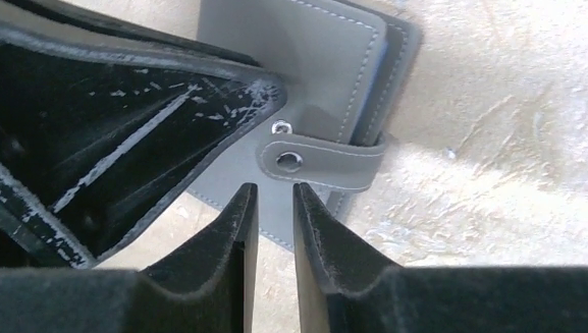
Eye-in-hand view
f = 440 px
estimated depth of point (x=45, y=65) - 101 mm
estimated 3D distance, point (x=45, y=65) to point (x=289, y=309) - 182 mm
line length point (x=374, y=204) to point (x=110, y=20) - 123 mm
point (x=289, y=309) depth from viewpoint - 242 mm
